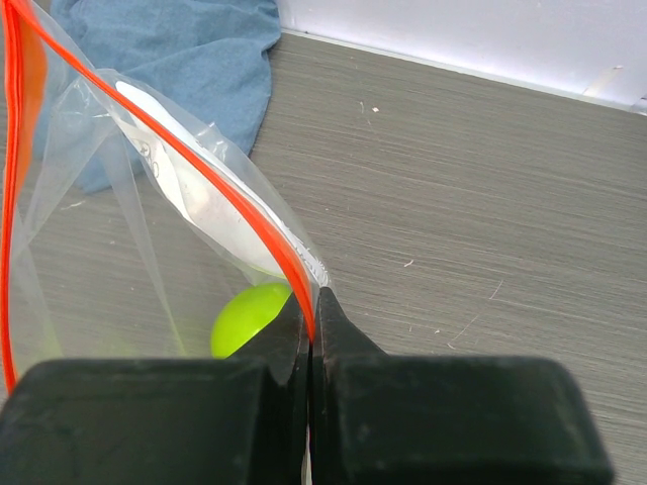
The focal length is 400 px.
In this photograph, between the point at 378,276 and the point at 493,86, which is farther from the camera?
the point at 493,86

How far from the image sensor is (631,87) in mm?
550

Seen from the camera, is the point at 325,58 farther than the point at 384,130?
Yes

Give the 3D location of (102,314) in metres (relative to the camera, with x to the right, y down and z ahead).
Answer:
(-0.191, 0.060, 0.350)

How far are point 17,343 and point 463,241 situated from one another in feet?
1.40

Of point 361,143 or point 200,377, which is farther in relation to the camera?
point 361,143

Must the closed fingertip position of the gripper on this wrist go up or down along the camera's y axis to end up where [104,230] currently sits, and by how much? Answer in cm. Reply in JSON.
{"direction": "up", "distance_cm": 3.4}

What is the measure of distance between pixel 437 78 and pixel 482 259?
0.27m

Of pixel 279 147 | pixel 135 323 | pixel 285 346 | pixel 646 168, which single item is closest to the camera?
pixel 285 346

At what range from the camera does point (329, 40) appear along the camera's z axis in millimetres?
549

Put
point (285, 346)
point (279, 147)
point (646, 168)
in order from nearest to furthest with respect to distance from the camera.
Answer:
point (285, 346), point (279, 147), point (646, 168)

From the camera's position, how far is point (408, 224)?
42.3 cm

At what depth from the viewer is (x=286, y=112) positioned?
477 millimetres

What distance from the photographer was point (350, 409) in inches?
1.25

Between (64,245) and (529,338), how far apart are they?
1.490 feet

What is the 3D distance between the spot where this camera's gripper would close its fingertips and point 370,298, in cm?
24.1

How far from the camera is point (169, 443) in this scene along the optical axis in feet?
0.10

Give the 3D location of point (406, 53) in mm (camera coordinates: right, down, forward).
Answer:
(127, -278, 565)

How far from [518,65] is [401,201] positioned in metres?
0.30

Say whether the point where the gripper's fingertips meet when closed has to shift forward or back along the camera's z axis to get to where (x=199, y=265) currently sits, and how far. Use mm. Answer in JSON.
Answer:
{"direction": "forward", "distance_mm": 230}

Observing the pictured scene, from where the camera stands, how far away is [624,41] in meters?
0.50

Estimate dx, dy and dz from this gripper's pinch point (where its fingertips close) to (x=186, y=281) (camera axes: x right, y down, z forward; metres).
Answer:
(-0.121, 0.014, 0.222)

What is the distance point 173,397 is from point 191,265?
363 millimetres

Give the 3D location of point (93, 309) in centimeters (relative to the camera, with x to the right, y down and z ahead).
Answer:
(-20.0, 5.6, 35.1)

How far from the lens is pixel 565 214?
45.1 centimetres

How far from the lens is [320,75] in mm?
512

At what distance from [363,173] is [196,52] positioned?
0.24 meters
